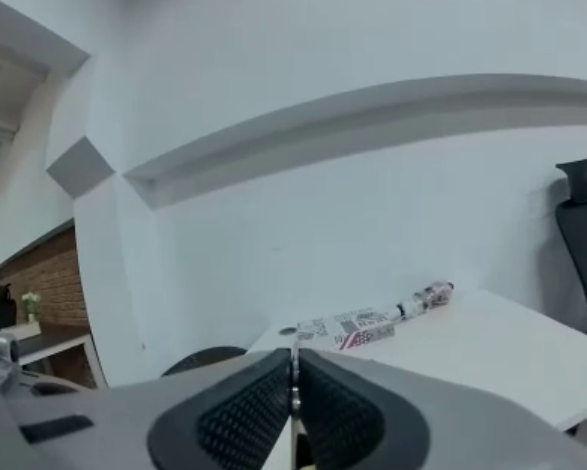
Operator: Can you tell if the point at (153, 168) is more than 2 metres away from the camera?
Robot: no
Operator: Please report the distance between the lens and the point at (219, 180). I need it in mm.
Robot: 908 millimetres
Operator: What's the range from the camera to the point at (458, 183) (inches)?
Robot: 27.8 inches
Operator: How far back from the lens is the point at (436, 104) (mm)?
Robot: 722 millimetres
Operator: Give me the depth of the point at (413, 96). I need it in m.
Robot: 0.698 metres
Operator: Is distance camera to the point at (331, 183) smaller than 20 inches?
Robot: no
